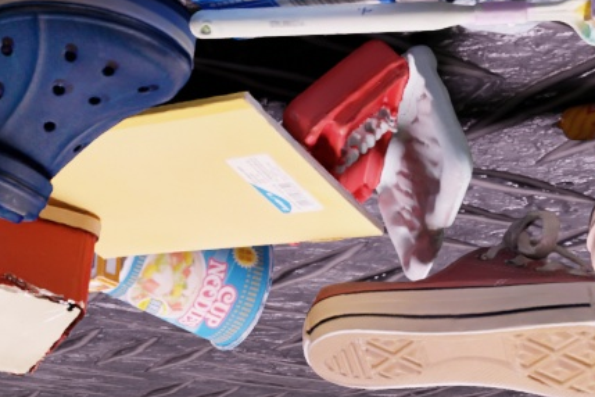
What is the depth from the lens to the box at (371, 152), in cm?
73.8
